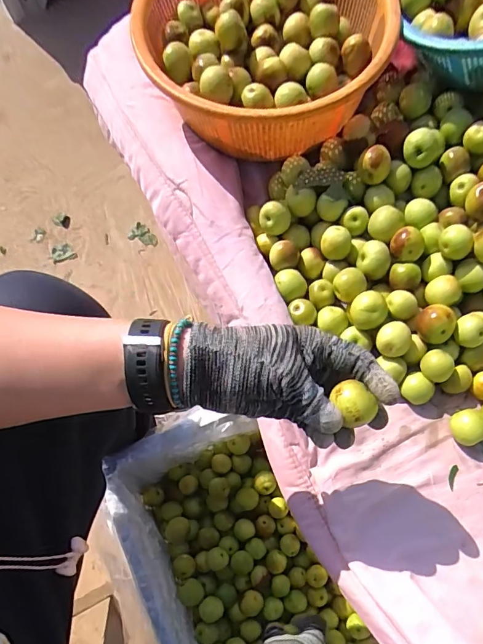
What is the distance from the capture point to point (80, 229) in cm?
100.9

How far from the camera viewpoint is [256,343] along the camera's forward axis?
0.275 metres

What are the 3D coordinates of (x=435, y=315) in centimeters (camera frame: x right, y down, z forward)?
(19.0, -0.3, 40.9)

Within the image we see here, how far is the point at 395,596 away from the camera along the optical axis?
32.8 cm

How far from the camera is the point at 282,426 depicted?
1.361 ft

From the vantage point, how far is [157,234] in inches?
38.74

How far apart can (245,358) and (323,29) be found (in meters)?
0.431

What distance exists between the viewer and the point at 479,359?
0.418m

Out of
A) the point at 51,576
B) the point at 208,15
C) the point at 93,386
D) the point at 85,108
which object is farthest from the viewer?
the point at 85,108

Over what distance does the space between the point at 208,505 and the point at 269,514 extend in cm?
9.2

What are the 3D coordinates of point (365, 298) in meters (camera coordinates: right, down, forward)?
(0.125, -0.019, 0.427)

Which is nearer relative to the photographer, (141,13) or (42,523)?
(42,523)

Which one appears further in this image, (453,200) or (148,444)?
(148,444)

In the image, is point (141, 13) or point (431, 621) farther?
point (141, 13)

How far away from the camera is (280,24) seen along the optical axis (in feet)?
1.902

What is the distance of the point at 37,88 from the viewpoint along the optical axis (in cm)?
122.9

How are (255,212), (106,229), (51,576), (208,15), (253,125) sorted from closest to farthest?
(51,576) → (253,125) → (255,212) → (208,15) → (106,229)

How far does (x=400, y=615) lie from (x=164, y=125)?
568mm

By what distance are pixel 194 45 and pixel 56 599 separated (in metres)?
0.564

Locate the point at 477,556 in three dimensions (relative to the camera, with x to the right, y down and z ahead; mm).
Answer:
(226, 223, 351)

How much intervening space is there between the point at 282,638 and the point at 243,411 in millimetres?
293

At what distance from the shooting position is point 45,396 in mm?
286

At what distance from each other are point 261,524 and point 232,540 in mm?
49
